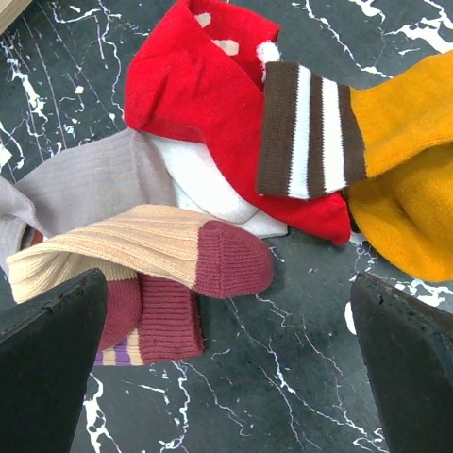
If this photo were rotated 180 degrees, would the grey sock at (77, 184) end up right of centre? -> Yes.
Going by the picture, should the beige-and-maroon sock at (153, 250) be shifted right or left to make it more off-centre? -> Left.
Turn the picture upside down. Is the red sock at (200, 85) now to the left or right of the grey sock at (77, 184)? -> Left.
